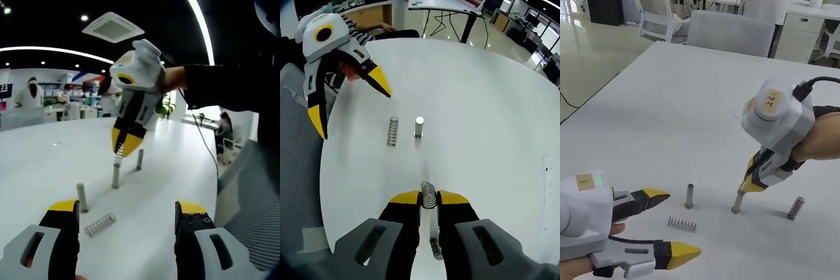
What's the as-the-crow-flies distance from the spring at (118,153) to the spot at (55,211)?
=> Close to 0.173 m.
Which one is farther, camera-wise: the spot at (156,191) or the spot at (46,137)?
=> The spot at (46,137).
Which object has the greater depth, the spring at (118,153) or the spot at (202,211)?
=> The more distant is the spring at (118,153).
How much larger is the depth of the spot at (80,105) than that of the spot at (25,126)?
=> 2.050 m behind.
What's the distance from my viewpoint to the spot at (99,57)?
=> The camera is 3.564 m from the spot at (99,57).
